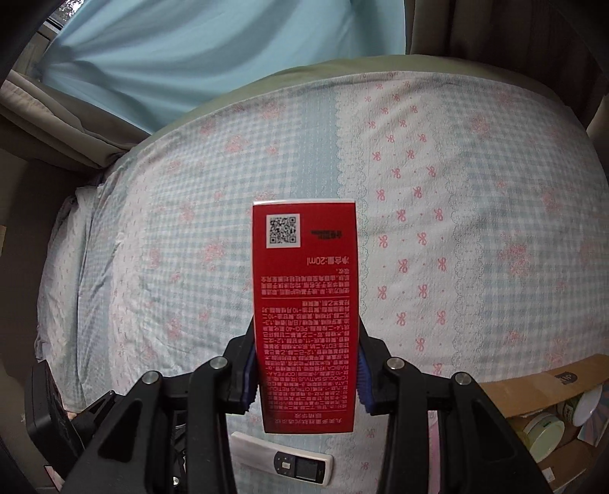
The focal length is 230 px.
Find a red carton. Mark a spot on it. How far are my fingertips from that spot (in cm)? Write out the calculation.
Where the fingertips would meet: at (306, 323), depth ~ 12.9 cm
Red carton: at (303, 242), depth ~ 8.0 cm
Forward = object depth - fingertip depth = 8.0 - 12.9 = -4.9 cm
Right of the fingertips ~ -0.1 cm
Down from the fingertips ~ -4.2 cm
Total distance = sqrt(forward**2 + right**2 + down**2) = sqrt((-4.9)**2 + (-0.1)**2 + (-4.2)**2) = 6.5 cm
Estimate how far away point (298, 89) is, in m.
0.350
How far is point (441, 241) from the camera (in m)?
0.239
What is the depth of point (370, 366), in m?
0.073
